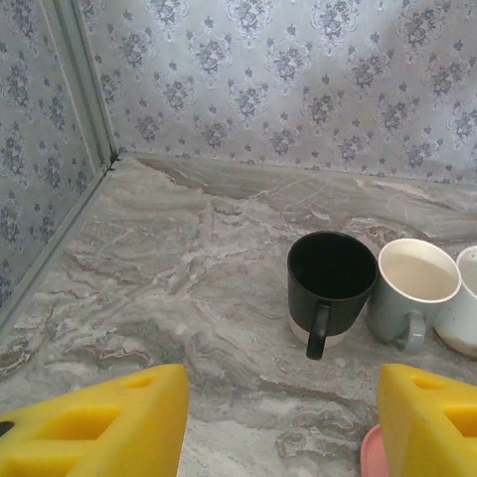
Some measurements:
To wedge a folded napkin into the gap between the black mug at (333, 268) and the pale mug at (418, 278), which side of the black mug at (333, 268) should it go against, from the camera's view: left or right?
Right.
In the camera image, which way should you move to go from the black mug at (333, 268) toward the pale mug at (418, 278), right or left?
Right.
